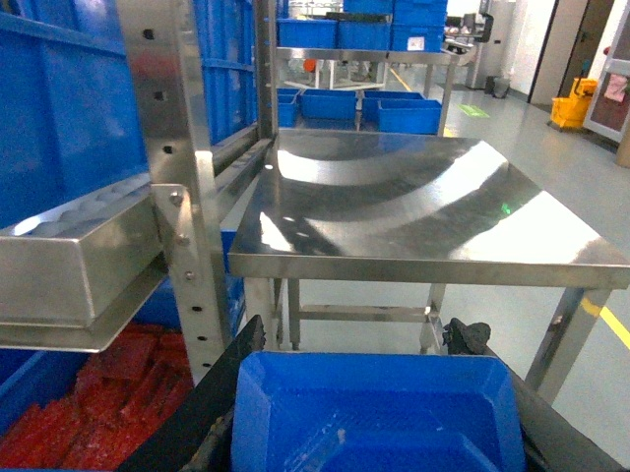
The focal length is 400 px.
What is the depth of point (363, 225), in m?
0.610
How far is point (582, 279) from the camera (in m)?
0.534
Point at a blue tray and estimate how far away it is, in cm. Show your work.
Location: (313, 412)
Edges: (235, 412), (516, 412)
Size in pixels = 516 − 235 = 281 px
True size ≈ 4.4 cm
Distance from the camera = focal length × true size ÷ size in pixels = 400 × 4.4 ÷ 281 = 6.3 cm
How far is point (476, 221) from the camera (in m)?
0.633
